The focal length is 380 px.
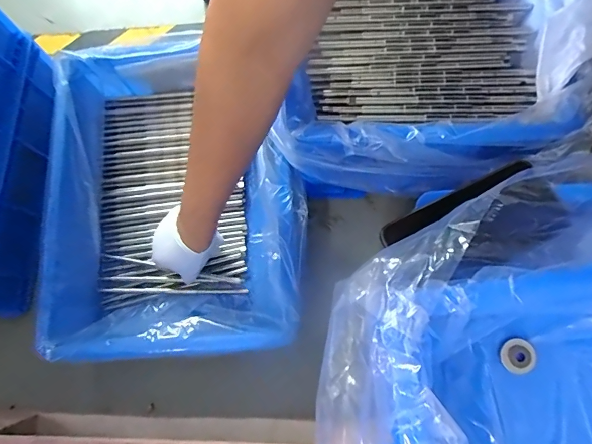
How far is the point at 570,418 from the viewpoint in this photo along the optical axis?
12.23 inches

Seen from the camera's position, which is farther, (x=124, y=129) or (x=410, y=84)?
(x=124, y=129)

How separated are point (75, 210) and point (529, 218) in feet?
1.728

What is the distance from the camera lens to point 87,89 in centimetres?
55.9

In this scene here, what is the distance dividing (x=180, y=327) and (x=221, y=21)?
0.329m

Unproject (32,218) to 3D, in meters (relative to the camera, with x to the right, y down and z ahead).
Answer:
(-0.399, -0.005, 0.577)

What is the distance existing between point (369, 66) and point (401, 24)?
62 mm

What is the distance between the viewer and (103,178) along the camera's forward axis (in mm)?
587

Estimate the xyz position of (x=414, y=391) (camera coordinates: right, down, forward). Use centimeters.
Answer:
(6.8, 9.8, 21.9)

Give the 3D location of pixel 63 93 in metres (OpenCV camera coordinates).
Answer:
(-0.324, -0.179, 0.529)

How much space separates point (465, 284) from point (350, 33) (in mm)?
312

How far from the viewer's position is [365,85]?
1.340 feet

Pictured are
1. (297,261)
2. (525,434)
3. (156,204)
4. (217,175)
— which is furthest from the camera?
(156,204)

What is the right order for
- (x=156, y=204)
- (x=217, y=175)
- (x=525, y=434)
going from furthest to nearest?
(x=156, y=204)
(x=217, y=175)
(x=525, y=434)

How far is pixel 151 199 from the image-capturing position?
57.9 centimetres

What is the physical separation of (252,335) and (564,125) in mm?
399

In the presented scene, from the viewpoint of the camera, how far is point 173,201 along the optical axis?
575 mm

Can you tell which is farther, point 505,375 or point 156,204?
point 156,204

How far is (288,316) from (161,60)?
386 mm

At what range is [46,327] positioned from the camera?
453 millimetres

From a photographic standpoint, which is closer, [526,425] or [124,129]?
[526,425]

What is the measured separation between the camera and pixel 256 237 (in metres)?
0.568

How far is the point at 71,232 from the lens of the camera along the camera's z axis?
50.9 centimetres
